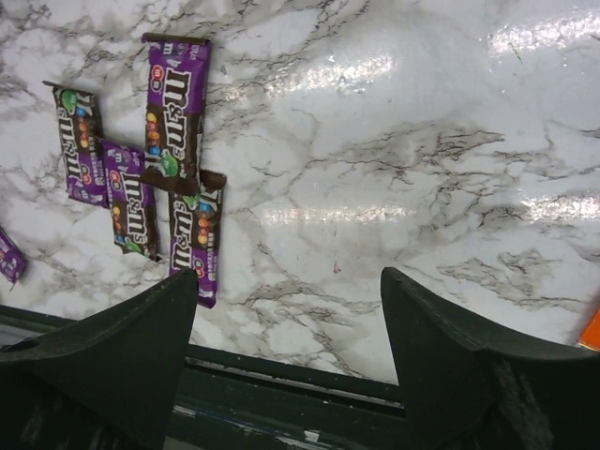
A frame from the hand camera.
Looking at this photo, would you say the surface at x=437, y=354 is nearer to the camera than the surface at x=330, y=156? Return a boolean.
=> true
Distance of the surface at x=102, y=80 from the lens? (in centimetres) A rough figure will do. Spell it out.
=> thirty-four centimetres
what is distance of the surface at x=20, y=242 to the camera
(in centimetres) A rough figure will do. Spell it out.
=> forty-nine centimetres
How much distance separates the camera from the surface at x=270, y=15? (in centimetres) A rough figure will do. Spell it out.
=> twenty-six centimetres
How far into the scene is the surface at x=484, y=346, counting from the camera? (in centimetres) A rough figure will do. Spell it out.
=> seven centimetres
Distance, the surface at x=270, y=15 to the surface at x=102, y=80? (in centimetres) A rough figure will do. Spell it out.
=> eighteen centimetres
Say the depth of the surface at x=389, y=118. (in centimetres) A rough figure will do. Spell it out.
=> twenty-five centimetres
